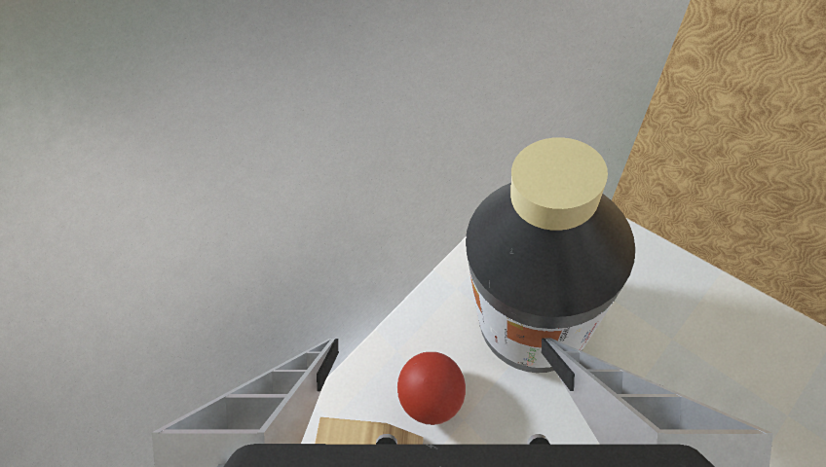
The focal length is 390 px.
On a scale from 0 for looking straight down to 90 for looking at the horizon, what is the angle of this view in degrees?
33
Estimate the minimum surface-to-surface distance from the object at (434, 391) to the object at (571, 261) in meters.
0.024
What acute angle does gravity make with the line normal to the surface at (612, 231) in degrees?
55
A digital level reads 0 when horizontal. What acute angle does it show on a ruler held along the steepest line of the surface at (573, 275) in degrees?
55
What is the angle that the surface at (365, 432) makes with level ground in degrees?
0
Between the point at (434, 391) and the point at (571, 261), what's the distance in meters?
0.111
